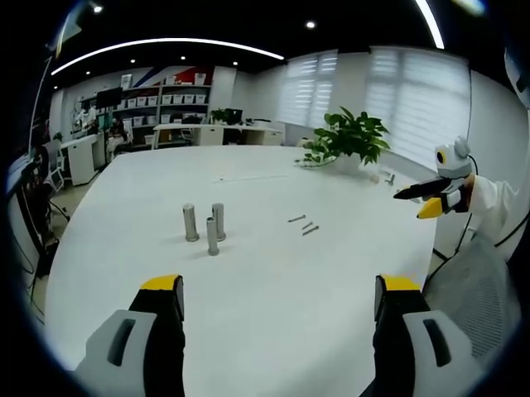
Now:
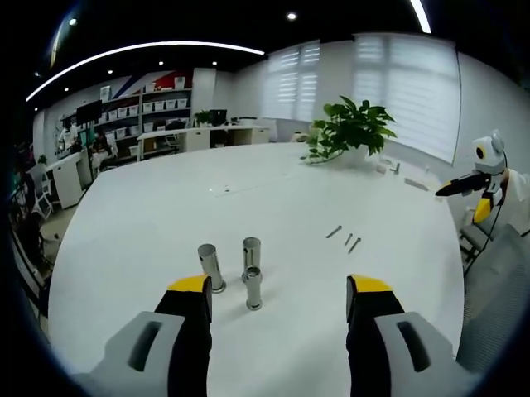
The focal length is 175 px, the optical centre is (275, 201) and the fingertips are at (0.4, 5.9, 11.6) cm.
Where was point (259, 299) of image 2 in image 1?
[216, 247]
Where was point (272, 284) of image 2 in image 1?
[231, 243]
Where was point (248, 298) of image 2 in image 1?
[209, 248]
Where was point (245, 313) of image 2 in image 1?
[205, 256]
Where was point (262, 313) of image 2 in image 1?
[217, 259]
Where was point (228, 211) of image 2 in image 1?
[217, 194]
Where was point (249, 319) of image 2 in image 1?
[207, 261]
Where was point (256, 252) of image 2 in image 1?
[219, 214]
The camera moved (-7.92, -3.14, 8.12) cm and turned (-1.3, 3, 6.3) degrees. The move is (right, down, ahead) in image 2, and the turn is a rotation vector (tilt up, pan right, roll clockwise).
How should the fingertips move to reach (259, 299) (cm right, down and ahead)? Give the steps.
Match in image 1: (216, 247)
Lens distortion: too large to triangulate
Depth by eye ≈ 16.9 cm
Right of the camera ≈ -1.7 cm
Down from the camera ≈ 10.7 cm
Offset = (right, down, depth) − fingertips = (-1.7, 10.7, 16.9) − (0.4, 5.9, 11.6) = (-2.1, 4.8, 5.3) cm
Between the fingers? no
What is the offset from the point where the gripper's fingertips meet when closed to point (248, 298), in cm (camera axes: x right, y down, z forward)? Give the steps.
Match in image 1: (209, 248)
Lens distortion: too large to triangulate
Depth by eye ≈ 16.6 cm
Right of the camera ≈ -2.9 cm
Down from the camera ≈ 10.5 cm
Offset = (right, down, depth) − fingertips = (-2.9, 10.5, 16.6) − (0.4, 5.9, 11.6) = (-3.3, 4.6, 5.0) cm
Between the fingers? no
